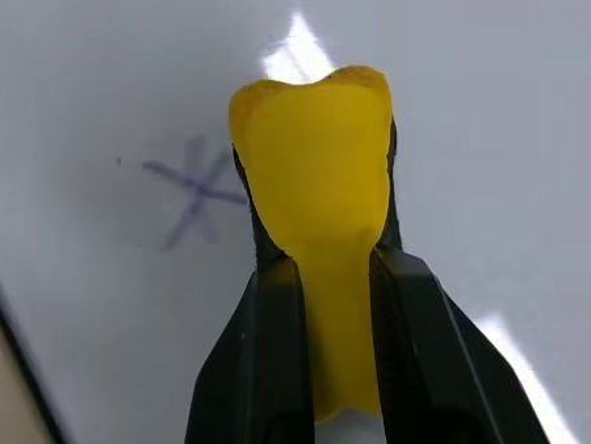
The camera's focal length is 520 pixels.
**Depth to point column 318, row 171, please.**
Depth: 103 millimeters.

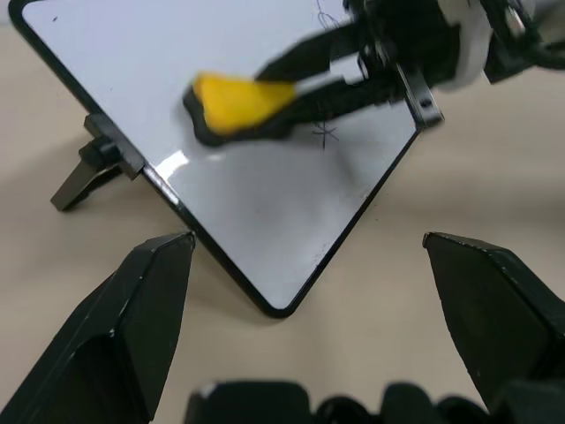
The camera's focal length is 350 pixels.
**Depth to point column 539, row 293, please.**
Depth: 65 millimeters.

